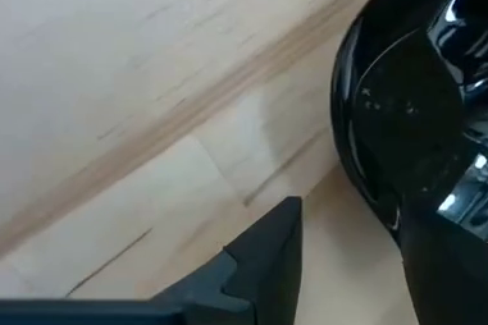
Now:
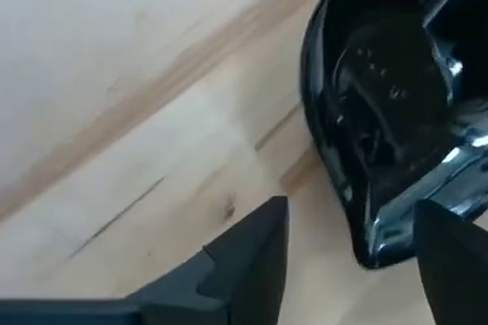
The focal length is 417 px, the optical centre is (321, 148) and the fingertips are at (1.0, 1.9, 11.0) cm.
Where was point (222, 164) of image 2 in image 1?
[210, 217]
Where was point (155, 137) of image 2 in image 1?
[143, 188]
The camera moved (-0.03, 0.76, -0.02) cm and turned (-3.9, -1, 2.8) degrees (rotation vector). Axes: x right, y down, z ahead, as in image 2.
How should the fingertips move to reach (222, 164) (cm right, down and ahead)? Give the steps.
Match in image 1: (210, 217)
Lens distortion: small
With the camera's turn undone = (210, 217) rotated by (3.9, 1, -2.8) degrees = (222, 193)
Disparity in y = 193 - 164 = 29 px
Pixels from centre = 193 - 148 = 45 px
Depth = (focal length × move down - pixels from centre × move ahead) / disparity = (417 × 0.76 - 45 × (-0.02)) / 29 = (316.92 - (-0.9)) / 29 = 317.82 / 29 = 11.0 cm
Right of the camera = (x - centre x) × depth / focal length = (222 - 321) × 11.0 / 417 = -2.6 cm
Down from the camera = (y - centre y) × depth / focal length = (164 - 148) × 11.0 / 417 = 0.4 cm
From the fingertips = (right, down, depth) - fingertips = (-2.6, 0.4, 11.0) - (1.0, 1.9, 11.0) = (-3.6, -1.5, 0.0) cm
If I closed now, would that point be between the fingertips? maybe
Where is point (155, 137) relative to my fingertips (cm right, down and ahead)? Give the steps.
Match in image 1: (143, 188)
Lens distortion: small
With the camera's turn undone = (143, 188) rotated by (3.9, 1, -2.8) degrees = (154, 168)
Disparity in y = 168 - 137 = 31 px
Pixels from centre = 168 - 148 = 20 px
Depth = (focal length × move down - pixels from centre × move ahead) / disparity = (417 × 0.76 - 20 × (-0.02)) / 31 = (316.92 - (-0.4)) / 31 = 317.32 / 31 = 10.2 cm
Right of the camera = (x - centre x) × depth / focal length = (155 - 321) × 10.2 / 417 = -4.1 cm
Down from the camera = (y - centre y) × depth / focal length = (137 - 148) × 10.2 / 417 = -0.3 cm
From the fingertips = (right, down, depth) - fingertips = (-4.1, -0.3, 10.2) - (1.0, 1.9, 11.0) = (-5.1, -2.2, -0.8) cm
If I closed now, would that point be between the fingertips? no
